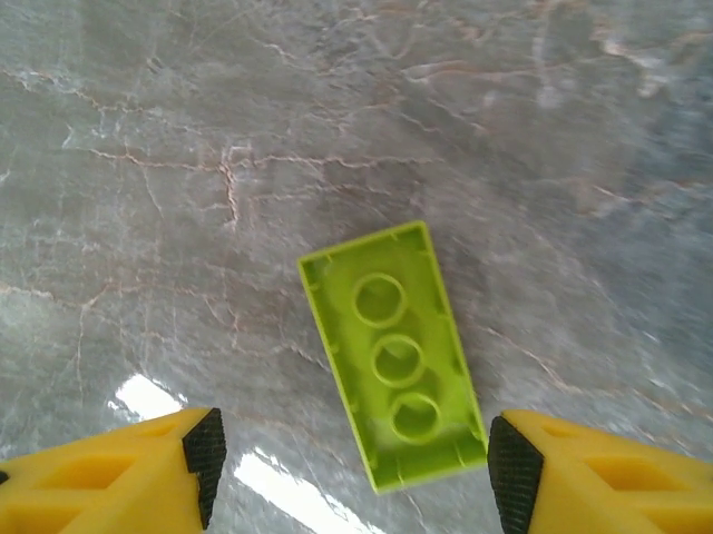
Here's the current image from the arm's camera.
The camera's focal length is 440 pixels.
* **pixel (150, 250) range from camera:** 12.0 cm
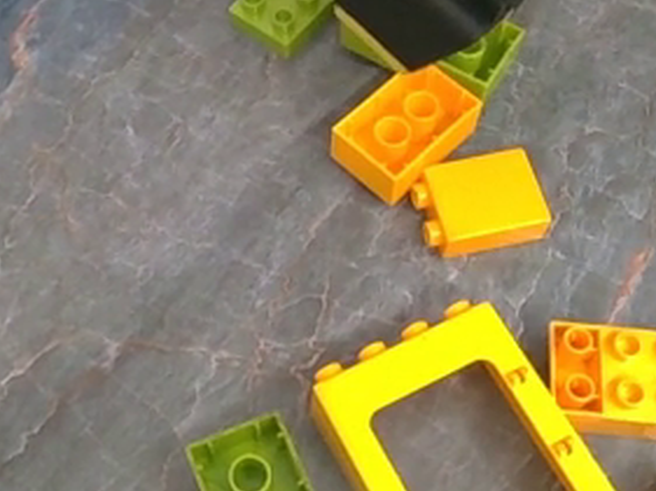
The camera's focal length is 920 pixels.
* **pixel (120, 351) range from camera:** 32.1 cm
